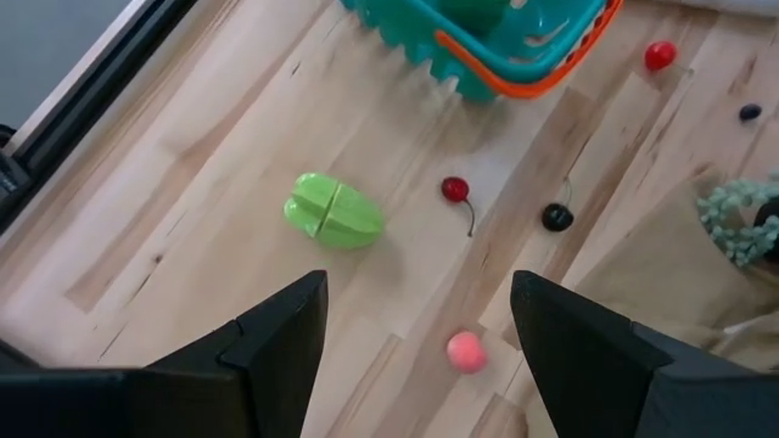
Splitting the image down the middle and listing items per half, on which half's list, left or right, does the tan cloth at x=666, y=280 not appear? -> left
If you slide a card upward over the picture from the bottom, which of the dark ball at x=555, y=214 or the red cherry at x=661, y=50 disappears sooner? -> the dark ball
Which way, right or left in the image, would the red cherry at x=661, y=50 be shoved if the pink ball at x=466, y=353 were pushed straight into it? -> right
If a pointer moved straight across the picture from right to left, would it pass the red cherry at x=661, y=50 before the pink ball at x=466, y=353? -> yes
